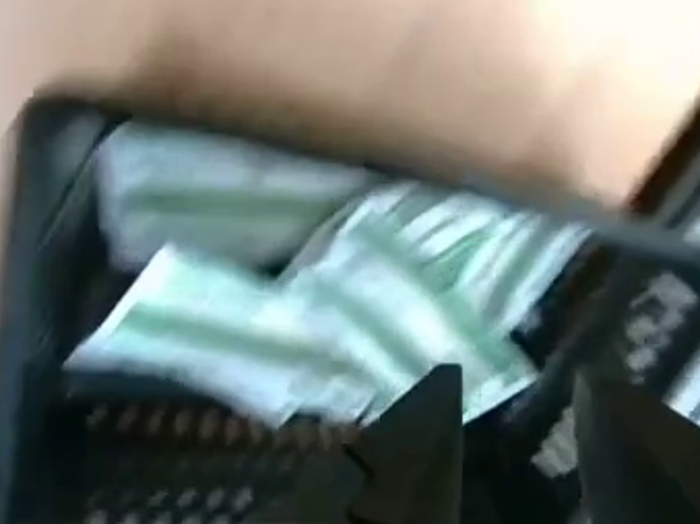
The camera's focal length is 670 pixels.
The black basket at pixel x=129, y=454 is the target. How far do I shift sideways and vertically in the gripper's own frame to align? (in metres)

left by 0.092 m / down by 0.050 m

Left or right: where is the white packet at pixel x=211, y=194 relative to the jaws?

left

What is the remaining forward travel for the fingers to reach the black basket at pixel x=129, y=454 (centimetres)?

5.3 cm

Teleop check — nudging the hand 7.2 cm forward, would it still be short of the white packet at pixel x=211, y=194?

nope

